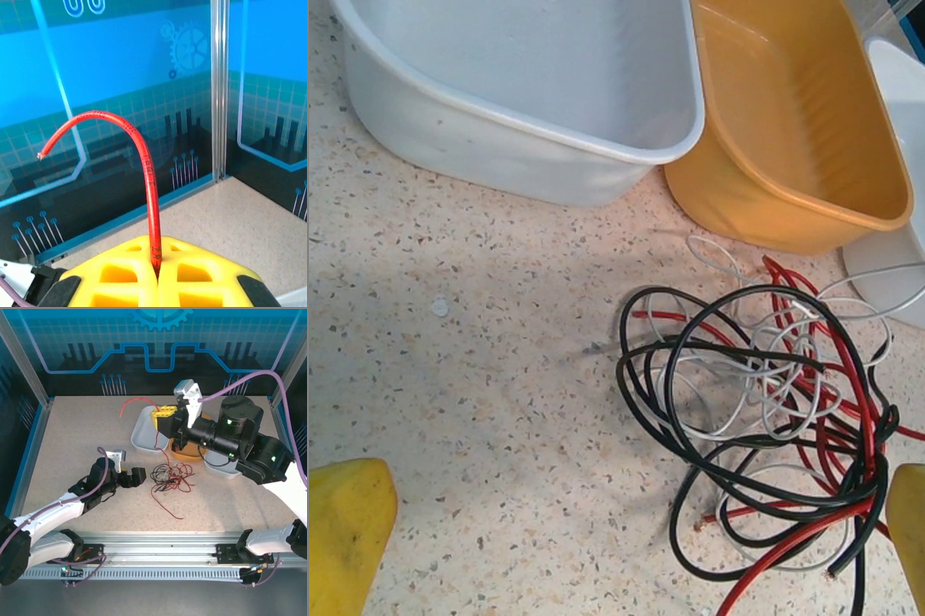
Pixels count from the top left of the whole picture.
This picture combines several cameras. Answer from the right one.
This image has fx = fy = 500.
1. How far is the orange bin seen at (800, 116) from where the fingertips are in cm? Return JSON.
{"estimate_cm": 38.4}
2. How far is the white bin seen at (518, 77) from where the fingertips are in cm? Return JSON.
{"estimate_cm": 25.4}
